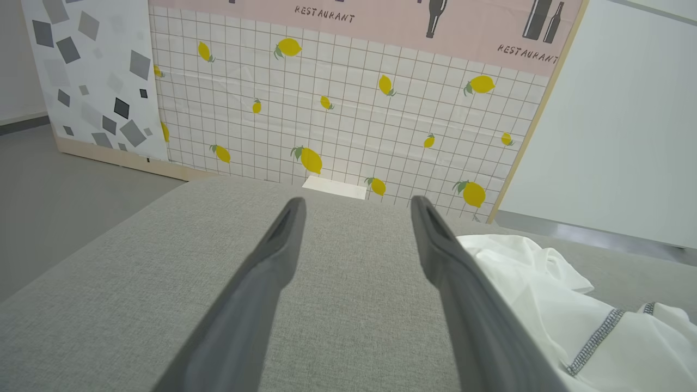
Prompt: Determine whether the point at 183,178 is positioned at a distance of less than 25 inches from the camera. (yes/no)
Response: No

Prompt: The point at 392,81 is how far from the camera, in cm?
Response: It's 78.6 centimetres away.

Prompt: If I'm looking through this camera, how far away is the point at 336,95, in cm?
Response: I'd say 82.3 centimetres.

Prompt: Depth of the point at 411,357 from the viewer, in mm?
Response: Its depth is about 213 millimetres.

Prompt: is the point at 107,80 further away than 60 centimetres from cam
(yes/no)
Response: Yes

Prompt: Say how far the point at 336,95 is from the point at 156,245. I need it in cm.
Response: 66.3 centimetres

